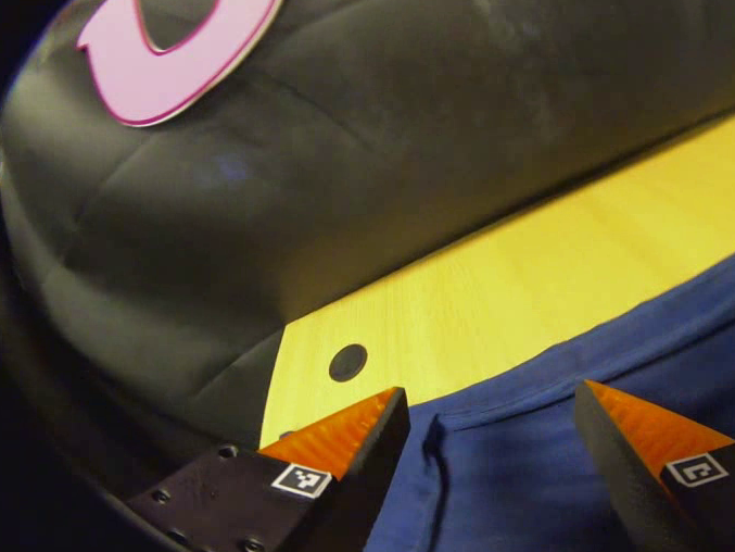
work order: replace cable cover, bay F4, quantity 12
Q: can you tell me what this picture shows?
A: a gripper with two orange-tipped fingers is over dark blue fabric and a yellowish wooden surface, with a big dark padded-looking thing behind that has a pink shape on it.
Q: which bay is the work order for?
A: it's for bay F4.
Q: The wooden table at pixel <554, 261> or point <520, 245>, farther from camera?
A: Point <520, 245>.
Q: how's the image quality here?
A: a bit soft and grainy, with dark edges
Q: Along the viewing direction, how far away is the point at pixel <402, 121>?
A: 311mm.
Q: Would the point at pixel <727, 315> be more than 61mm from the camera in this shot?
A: Yes.
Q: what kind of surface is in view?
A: a yellowish wooden surface
